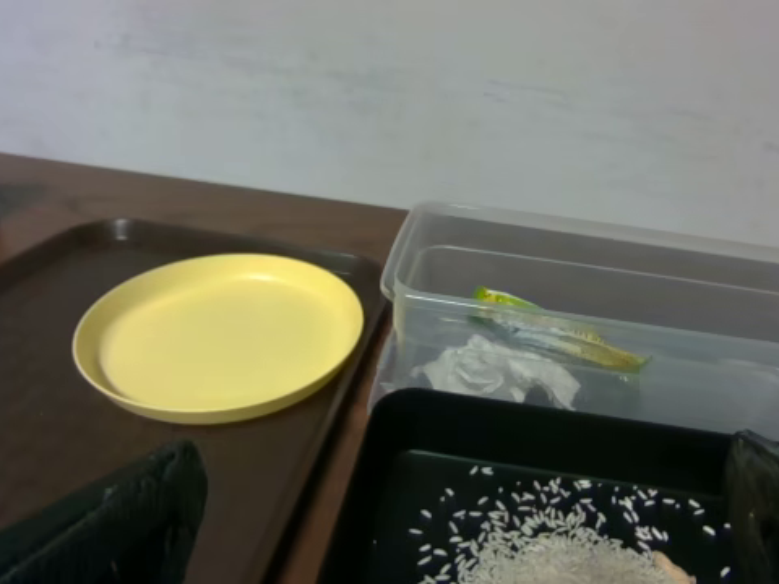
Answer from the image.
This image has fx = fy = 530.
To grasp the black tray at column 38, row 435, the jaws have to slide left.
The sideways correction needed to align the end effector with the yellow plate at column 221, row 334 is seventeen centimetres to the left.
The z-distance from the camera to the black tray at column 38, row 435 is twenty-nine centimetres.
